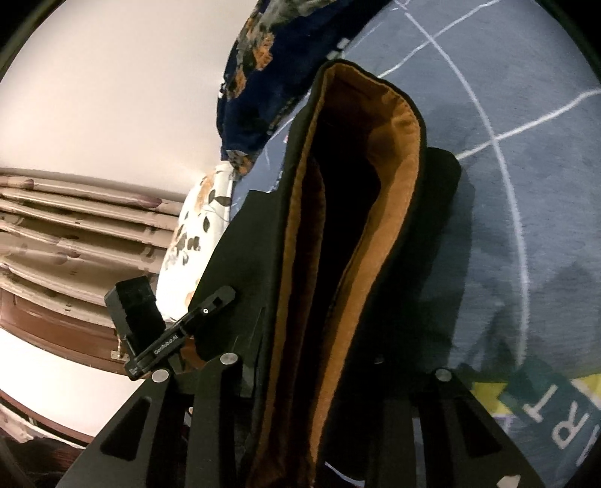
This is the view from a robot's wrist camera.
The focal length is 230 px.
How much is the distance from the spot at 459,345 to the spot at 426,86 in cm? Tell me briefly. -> The distance is about 16.9 centimeters.
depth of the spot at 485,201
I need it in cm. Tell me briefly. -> The spot at 485,201 sits about 8.3 centimeters away.
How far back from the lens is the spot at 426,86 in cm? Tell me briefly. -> Estimated at 11.5 centimeters.
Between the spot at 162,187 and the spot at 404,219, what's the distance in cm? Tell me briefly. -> Estimated: 121.1 centimeters.
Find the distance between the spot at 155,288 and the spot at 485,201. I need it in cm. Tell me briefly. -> It comes to 120.1 centimeters.
